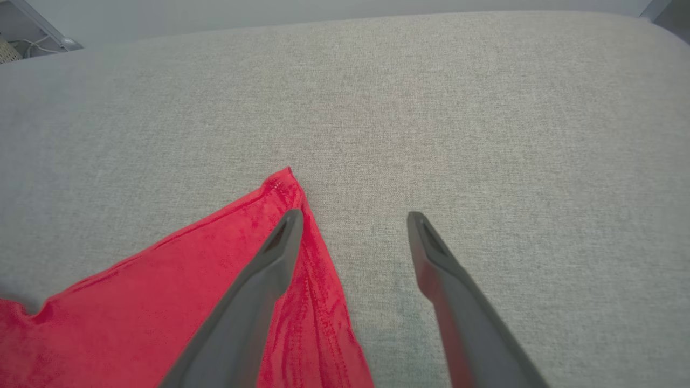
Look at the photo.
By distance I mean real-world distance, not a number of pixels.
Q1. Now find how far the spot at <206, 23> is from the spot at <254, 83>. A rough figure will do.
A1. 40 centimeters.

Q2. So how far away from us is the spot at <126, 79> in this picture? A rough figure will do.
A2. 27 centimeters.

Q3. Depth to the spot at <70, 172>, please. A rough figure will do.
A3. 22 centimeters.

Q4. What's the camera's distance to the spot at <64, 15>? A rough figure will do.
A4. 53 centimeters.

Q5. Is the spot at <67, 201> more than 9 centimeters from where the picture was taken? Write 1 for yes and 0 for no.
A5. 1

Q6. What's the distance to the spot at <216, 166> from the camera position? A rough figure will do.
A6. 20 centimeters.

